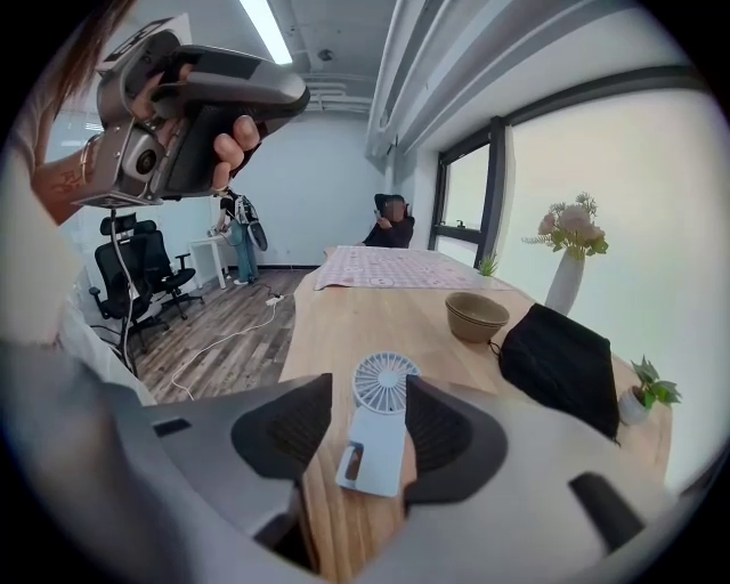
lens-to-small pale blue hand fan at 376,429 distance: 4.7 inches
lens-to-point at 282,146 distance: 87.8 inches
lens-to-point at 439,316 distance: 14.3 inches
lens-to-point at 403,293 distance: 18.6 inches
lens-to-point at 342,222 distance: 111.8 inches
lens-to-point at 331,220 distance: 110.8 inches
d(the point at 439,316, the small pale blue hand fan at 376,429): 11.5 inches
the point at 282,146 → the point at 331,220 length: 62.4 inches
